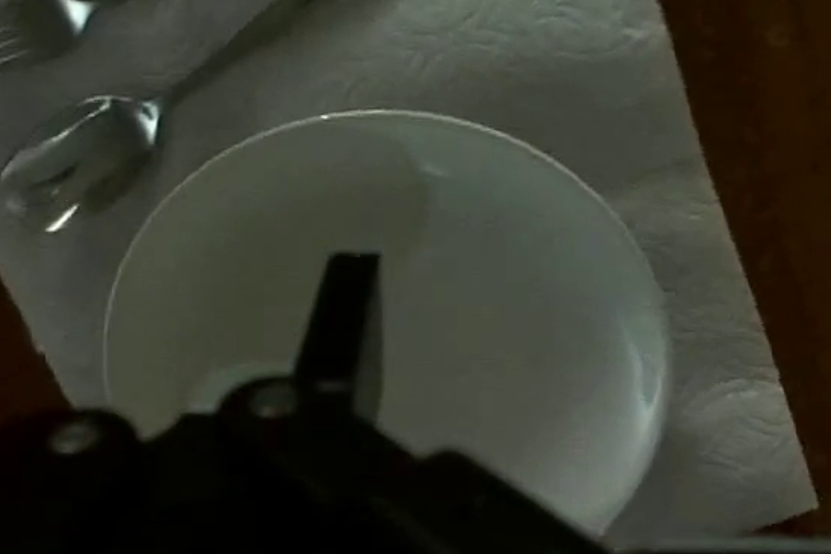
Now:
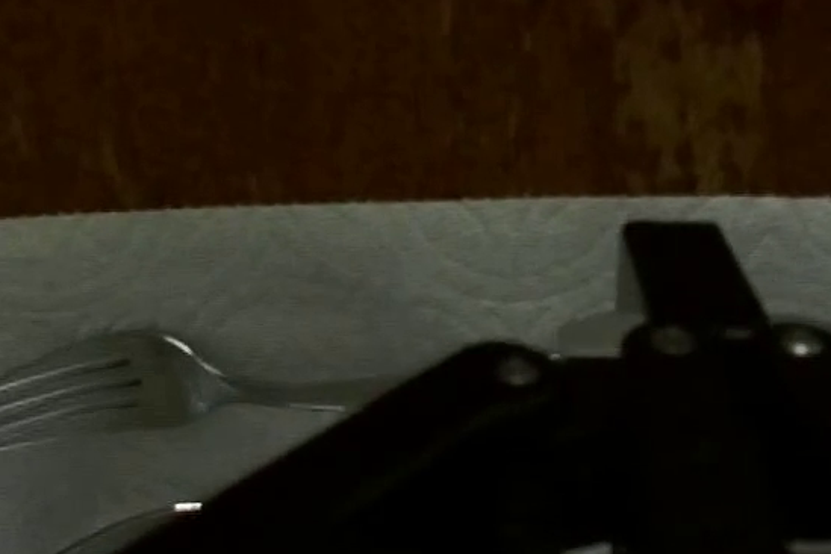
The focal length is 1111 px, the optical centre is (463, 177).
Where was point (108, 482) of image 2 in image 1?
[40, 102]
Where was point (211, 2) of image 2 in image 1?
out of view
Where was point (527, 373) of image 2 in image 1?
on the gripper
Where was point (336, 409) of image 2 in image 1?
[158, 1]
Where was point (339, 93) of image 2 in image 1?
out of view
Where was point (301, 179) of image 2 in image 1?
out of view
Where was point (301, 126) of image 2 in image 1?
out of view
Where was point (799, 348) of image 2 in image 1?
on the gripper
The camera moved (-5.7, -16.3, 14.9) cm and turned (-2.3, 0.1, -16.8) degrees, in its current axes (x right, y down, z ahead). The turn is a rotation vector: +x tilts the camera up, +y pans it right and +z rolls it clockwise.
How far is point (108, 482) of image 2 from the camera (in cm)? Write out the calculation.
Same point in image 1: (40, 102)
Lens distortion: small
Without the rotation = (40, 102) rotated by (2.3, -0.1, 16.8) degrees = (82, -63)
Parallax in y = -63 - 482 = -545 px
Pixels from centre = -63 - 177 = -240 px
Depth = (focal length * move down - pixels from centre * move ahead) / parallax = (1111 * (-16.3) - (-240) * 14.9) / (-545) = (-18109.3 - (-3576)) / (-545) = -14533.3 / (-545) = 26.7 cm
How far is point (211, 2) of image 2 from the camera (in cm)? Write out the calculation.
Same point in image 1: out of view, so can't triangulate
Depth: about 22.5 cm
